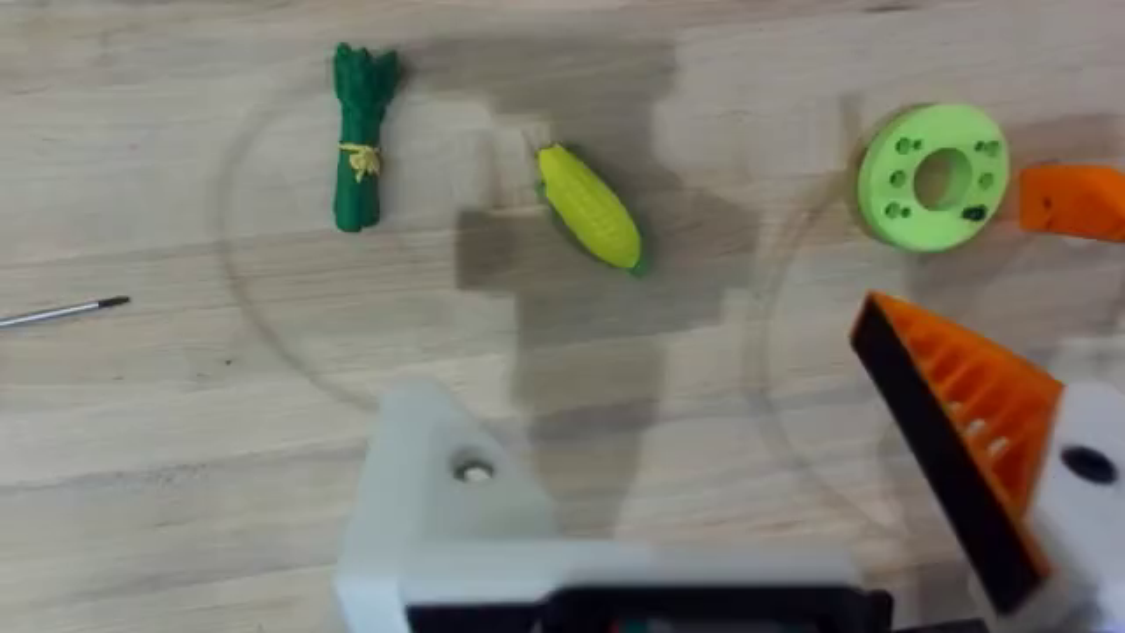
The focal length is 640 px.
check: width of the green disc < 6 inches?
A) Yes
B) No
=> A)
So how far away from us is the green disc in this picture?
A) 23 inches
B) 15 inches
=> B)
